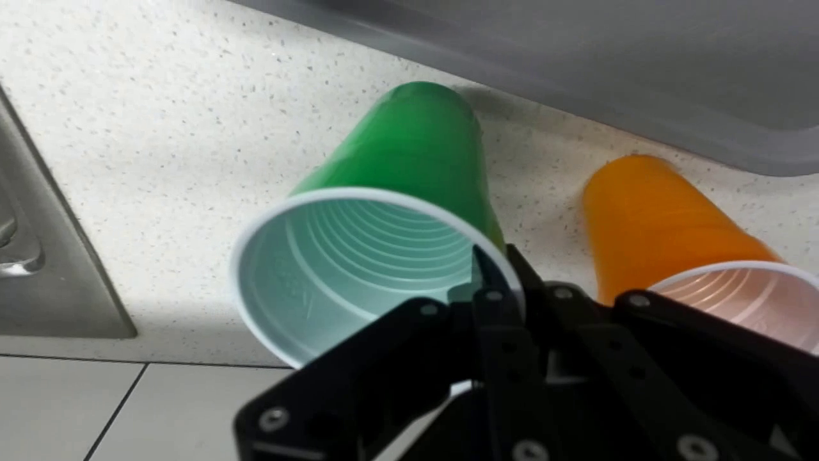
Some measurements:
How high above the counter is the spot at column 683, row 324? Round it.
It's 18 cm up.
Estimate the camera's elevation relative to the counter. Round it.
It's 26 cm up.
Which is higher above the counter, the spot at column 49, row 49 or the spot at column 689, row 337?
The spot at column 689, row 337 is higher.
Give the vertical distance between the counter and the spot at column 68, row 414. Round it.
Its height is 5 cm.
